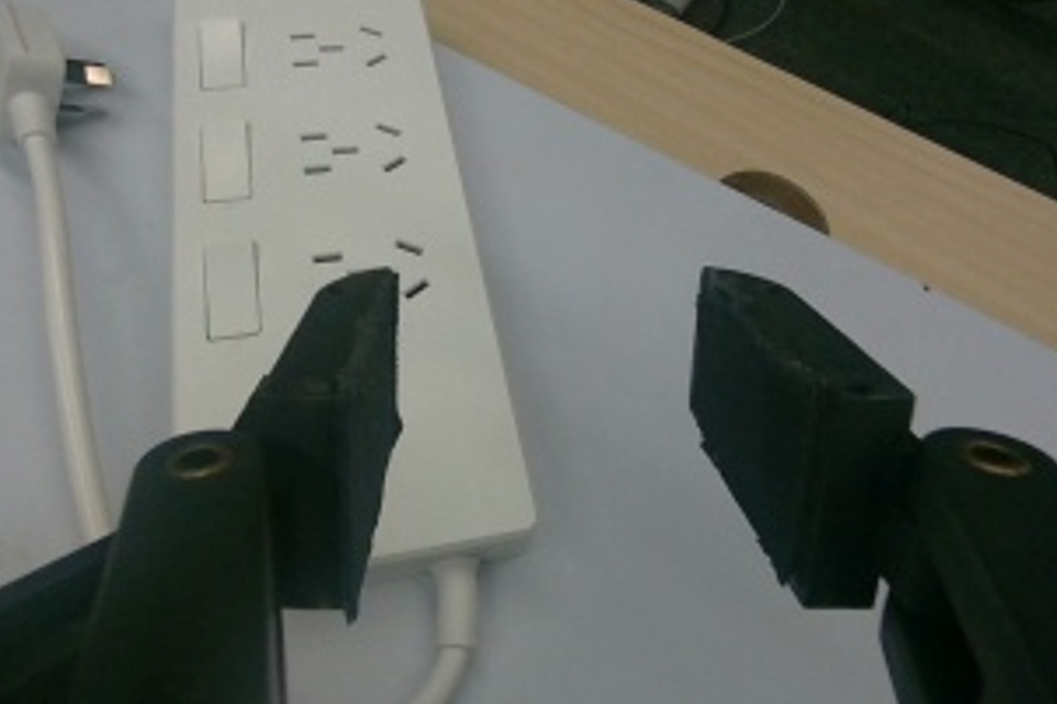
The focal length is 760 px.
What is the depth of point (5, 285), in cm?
22.5
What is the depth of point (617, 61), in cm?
32.8
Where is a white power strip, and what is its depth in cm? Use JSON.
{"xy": [316, 169], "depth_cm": 22.7}
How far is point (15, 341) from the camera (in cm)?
21.7
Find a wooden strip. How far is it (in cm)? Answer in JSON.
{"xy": [950, 222], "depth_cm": 30.3}
